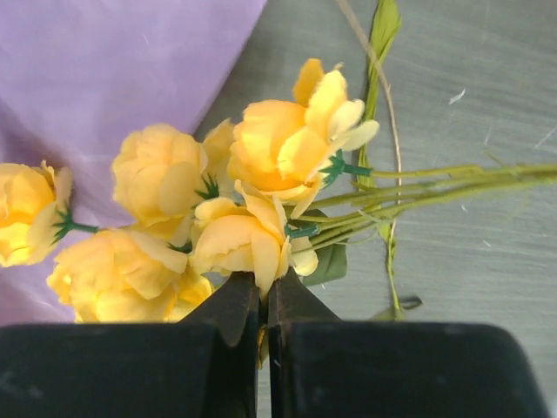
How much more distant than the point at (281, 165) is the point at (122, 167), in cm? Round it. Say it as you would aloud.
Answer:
two centimetres
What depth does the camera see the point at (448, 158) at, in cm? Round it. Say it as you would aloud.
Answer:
twenty-seven centimetres
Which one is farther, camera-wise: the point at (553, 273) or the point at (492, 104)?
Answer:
the point at (553, 273)
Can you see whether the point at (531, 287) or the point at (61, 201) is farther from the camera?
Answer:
the point at (531, 287)
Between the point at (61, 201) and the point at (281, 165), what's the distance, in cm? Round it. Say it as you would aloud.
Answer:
thirteen centimetres
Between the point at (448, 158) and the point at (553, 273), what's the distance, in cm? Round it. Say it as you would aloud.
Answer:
nineteen centimetres
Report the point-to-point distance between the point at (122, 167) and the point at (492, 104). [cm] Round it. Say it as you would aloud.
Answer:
twenty-four centimetres
